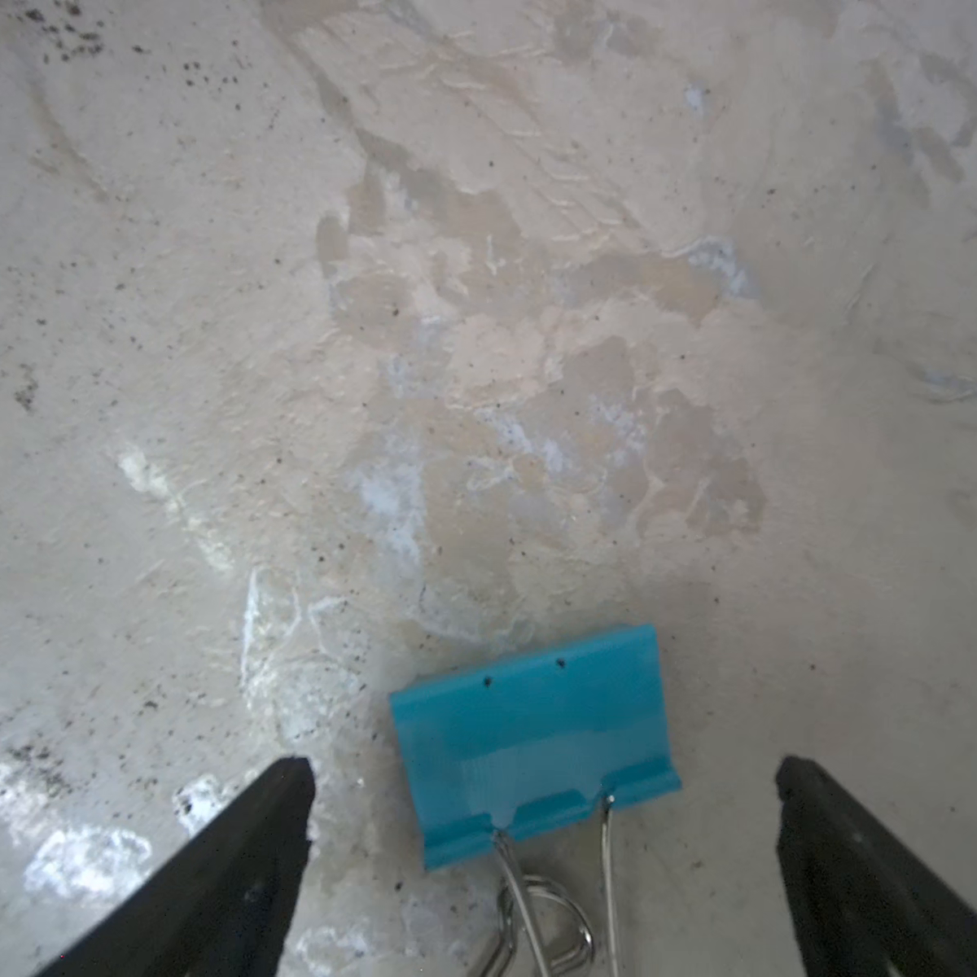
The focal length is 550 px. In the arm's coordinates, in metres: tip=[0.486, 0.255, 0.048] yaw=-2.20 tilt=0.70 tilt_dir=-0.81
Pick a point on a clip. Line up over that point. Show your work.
Clip: at (534, 746)
Spot straight below the gripper: (541, 783)
Offset right in the picture: about -0.003 m
Offset up in the picture: about 0.007 m
Picture right, in the arm's axes = (cos(yaw), sin(yaw)) = (cos(-2.20), sin(-2.20)) = (-0.589, -0.808)
Picture up, in the arm's axes = (-sin(yaw), cos(yaw)) = (0.808, -0.589)
Move = offset right * picture right + offset up * picture up = -0.003 * (-0.589, -0.808) + 0.007 * (0.808, -0.589) = (0.007, -0.002) m
New position = tip + move = (0.486, 0.255) + (0.007, -0.002) = (0.493, 0.253) m
Length of the move = sqrt(0.007^2 + (-0.002)^2) = 0.007 m
Already lined up (within 0.02 m)? 0.007 < 0.02, so yes
